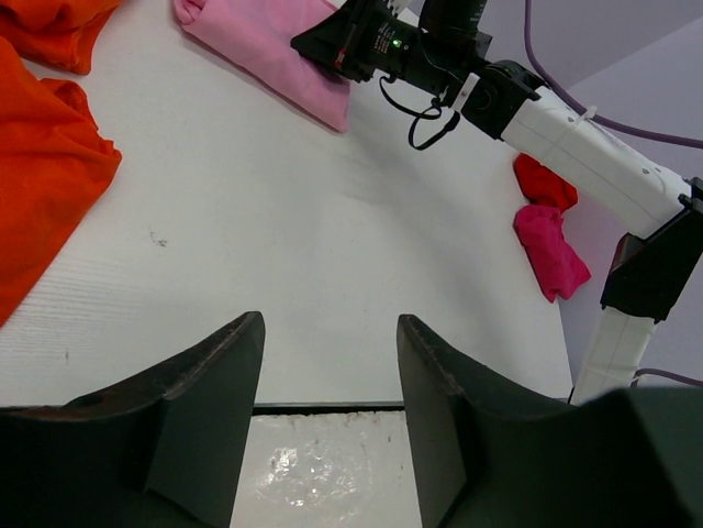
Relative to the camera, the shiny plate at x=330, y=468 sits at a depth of 43.3 cm.
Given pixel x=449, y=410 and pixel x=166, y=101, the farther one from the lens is pixel x=166, y=101.
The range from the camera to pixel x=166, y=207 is 39.1 cm.
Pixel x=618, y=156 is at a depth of 40.8 cm.
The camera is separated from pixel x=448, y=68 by 44.5 cm.
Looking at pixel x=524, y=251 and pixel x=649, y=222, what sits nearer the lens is pixel x=649, y=222.
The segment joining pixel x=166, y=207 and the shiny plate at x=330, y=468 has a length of 30.0 cm.
